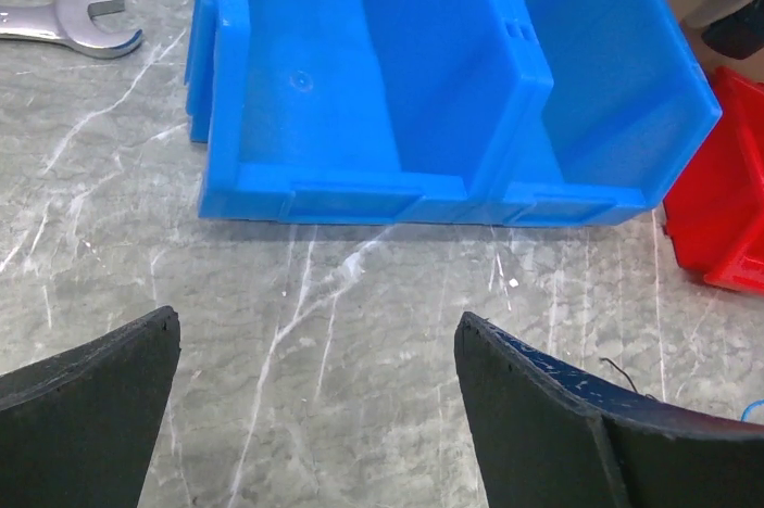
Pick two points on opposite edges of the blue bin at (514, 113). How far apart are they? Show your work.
Actual span ≈ 31.4 cm
Edges: (189, 112), (719, 112)
Span in pixels = 719 − 189 = 530 px
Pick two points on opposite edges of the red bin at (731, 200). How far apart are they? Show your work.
Actual span ≈ 18.6 cm
Edges: (730, 71), (730, 288)
Span in pixels = 288 − 71 = 217 px
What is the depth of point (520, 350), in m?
0.106
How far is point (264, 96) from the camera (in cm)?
29.8
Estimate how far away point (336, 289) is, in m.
0.272
